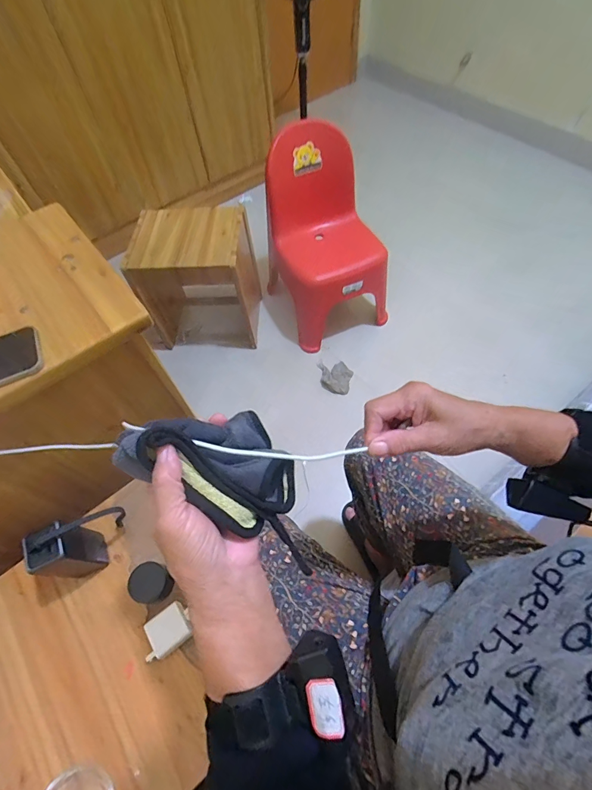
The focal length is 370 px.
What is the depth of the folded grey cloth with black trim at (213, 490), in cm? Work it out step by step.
Edge pixels: (115, 449), (312, 572)
Real size ≈ 19.6 cm
Apparent size = √((312 − 115)² + (572 − 449)²) = 232 px
Depth = focal length × real size ÷ apparent size = 370 × 19.6 ÷ 232 = 31.3 cm
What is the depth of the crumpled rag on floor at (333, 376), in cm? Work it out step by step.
Edge pixels: (320, 375), (353, 375)
Real size ≈ 12.1 cm
Apparent size = 353 − 320 = 33 px
Depth = focal length × real size ÷ apparent size = 370 × 12.1 ÷ 33 = 135.7 cm
